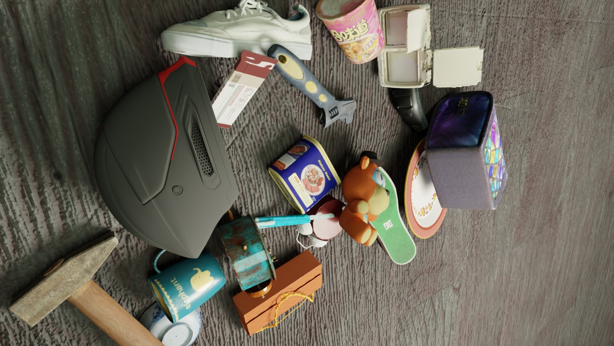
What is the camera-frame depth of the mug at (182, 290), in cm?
71.8
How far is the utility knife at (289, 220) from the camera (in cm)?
80.5
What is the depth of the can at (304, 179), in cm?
79.3
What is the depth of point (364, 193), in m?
0.773
